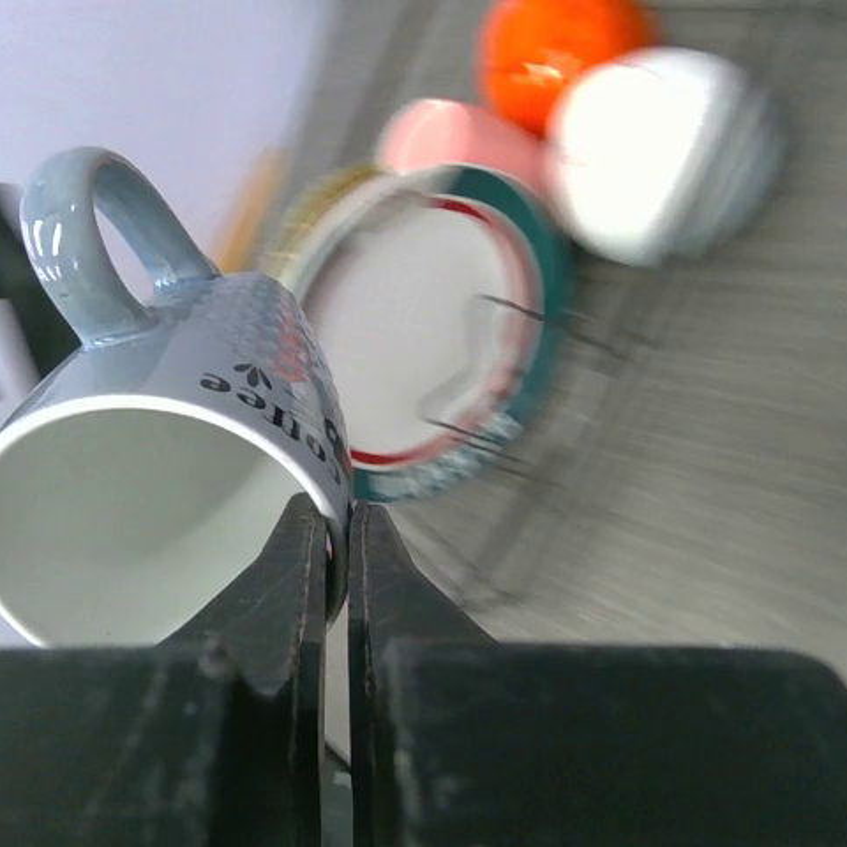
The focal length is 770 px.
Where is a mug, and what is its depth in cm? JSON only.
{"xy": [150, 457], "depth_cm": 16.1}
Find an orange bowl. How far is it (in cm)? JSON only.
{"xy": [546, 36], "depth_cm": 47.2}
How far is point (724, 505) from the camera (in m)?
0.405
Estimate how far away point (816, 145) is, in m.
0.413
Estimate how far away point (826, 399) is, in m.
0.379
